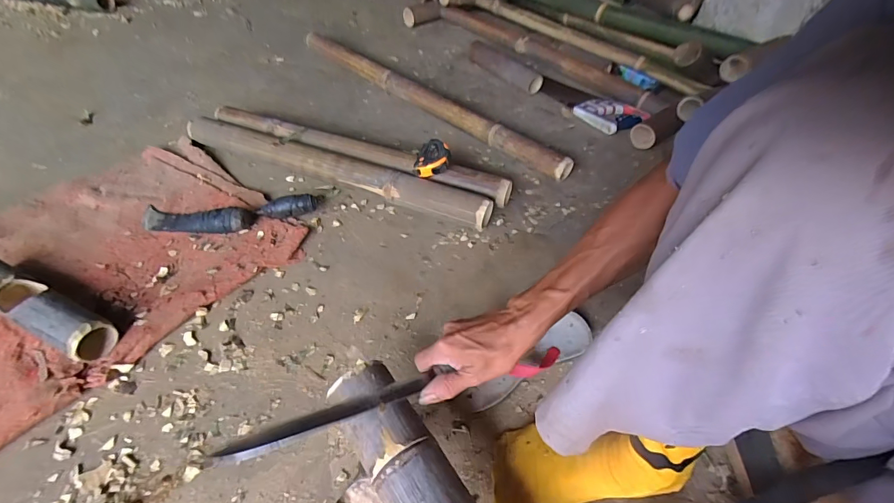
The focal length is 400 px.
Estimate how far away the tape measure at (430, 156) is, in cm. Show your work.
Opposite edges: (431, 139), (431, 177)
Actual size ≈ 7.0 cm
Size in pixels = 177 - 139 = 38 px
Distance from the camera = focal length × actual size / size in pixels = 400 × 7.0 / 38 = 73.7 cm
